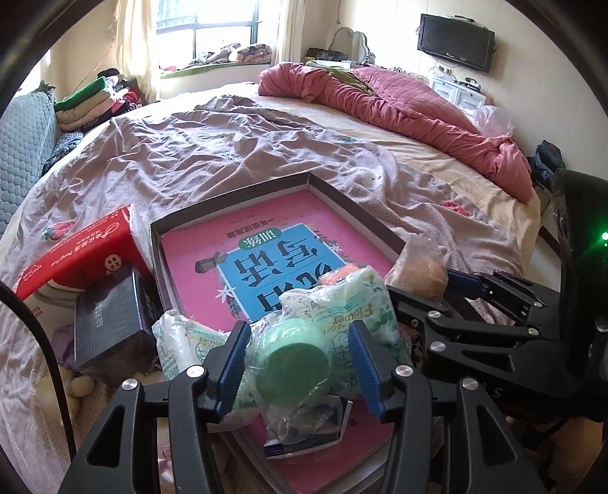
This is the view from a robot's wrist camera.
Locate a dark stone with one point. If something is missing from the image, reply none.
none
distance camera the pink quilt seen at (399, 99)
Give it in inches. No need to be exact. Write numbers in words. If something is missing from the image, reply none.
twenty-five inches
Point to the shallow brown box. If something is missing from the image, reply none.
(344, 200)
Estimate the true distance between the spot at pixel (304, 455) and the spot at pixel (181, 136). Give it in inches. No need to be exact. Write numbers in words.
twenty-seven inches
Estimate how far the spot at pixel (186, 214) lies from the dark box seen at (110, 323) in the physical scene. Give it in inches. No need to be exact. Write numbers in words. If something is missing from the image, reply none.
six inches
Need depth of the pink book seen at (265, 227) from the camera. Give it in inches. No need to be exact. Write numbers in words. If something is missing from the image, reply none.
ten inches
